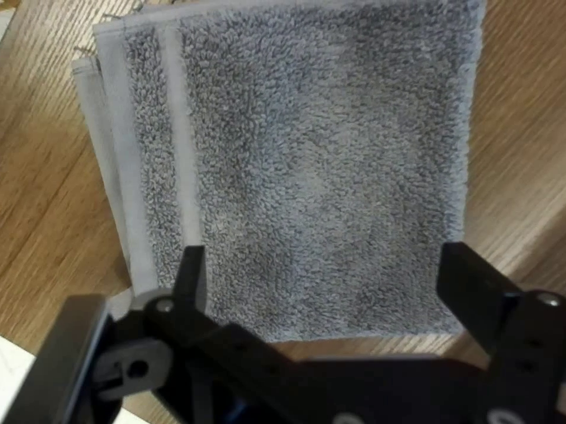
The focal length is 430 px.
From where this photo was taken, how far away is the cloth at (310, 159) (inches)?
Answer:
Estimated at 8.2 in.
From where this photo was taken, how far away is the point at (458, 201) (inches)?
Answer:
Estimated at 8.2 in.
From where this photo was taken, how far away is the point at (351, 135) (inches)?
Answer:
Estimated at 8.1 in.
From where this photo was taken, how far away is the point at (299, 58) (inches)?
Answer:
Estimated at 7.6 in.
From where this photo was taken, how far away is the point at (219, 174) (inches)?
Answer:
Estimated at 8.3 in.
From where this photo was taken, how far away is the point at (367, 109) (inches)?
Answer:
Estimated at 7.9 in.
